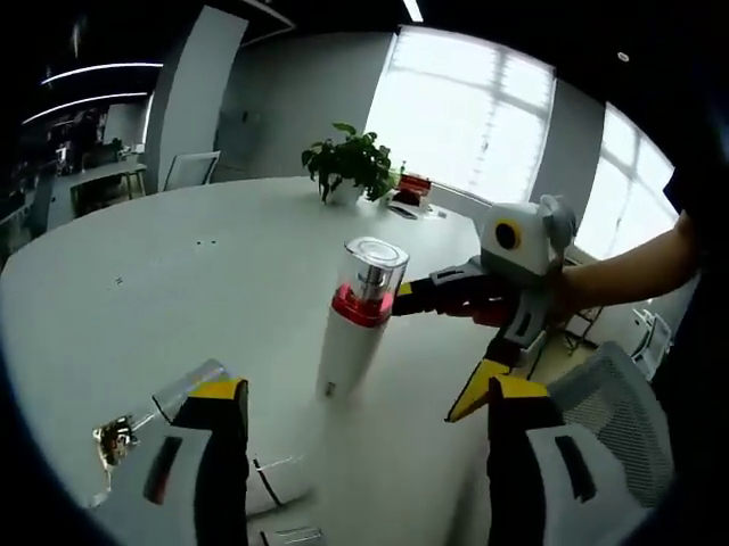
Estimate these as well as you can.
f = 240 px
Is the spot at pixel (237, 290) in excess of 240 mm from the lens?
yes
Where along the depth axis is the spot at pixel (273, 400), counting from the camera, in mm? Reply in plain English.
The range from the camera to the spot at pixel (273, 400) is 201 mm.
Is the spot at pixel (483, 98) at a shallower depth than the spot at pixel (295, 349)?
no
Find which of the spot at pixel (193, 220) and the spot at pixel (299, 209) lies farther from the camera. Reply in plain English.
As for the spot at pixel (193, 220) and the spot at pixel (299, 209), the farther away is the spot at pixel (299, 209).
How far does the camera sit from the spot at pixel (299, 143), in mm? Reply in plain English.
From the viewpoint of this photo, the spot at pixel (299, 143) is 2478 mm away.
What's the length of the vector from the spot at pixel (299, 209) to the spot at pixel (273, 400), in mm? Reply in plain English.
A straight line from the spot at pixel (299, 209) to the spot at pixel (273, 400) would be 690 mm long.
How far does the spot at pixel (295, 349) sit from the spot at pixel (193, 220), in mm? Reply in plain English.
The 3D distance between the spot at pixel (193, 220) and the spot at pixel (295, 349) comes to 506 mm.
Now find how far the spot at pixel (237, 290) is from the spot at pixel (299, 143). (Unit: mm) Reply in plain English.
The distance from the spot at pixel (299, 143) to the spot at pixel (237, 290) is 2722 mm.
